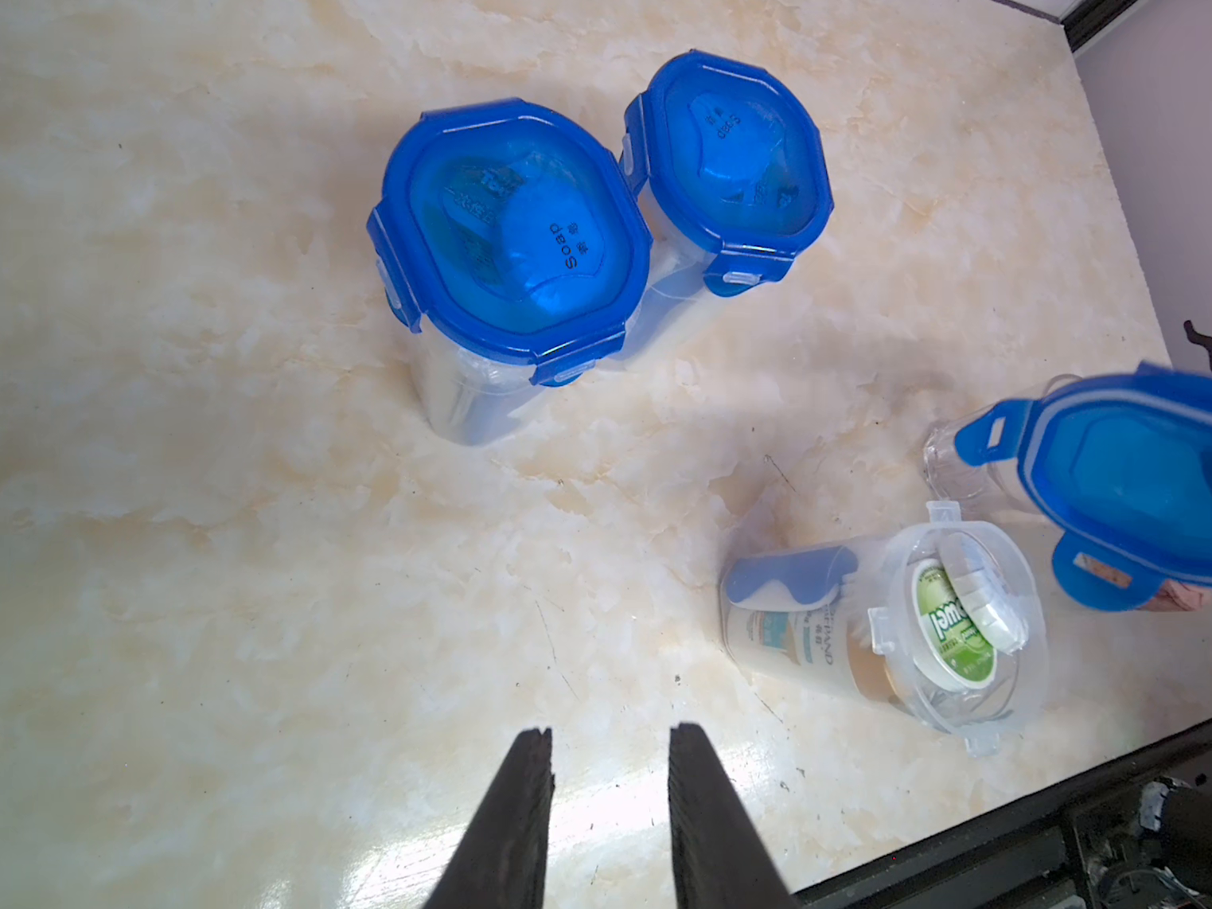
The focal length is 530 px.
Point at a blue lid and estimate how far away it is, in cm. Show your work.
Position in the image: (505, 227)
Opposite edges: (383, 178), (643, 290)
Size in the image = √((643 − 383)² + (290 − 178)²) = 283 px
Actual size ≈ 8.4 cm
Distance = focal length × actual size / size in the image = 530 × 8.4 / 283 = 15.7 cm
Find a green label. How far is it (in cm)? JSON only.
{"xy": [967, 654], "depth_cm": 19.7}
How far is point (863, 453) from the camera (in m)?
0.388
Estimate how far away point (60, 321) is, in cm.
24.0
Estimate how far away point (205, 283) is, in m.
0.263
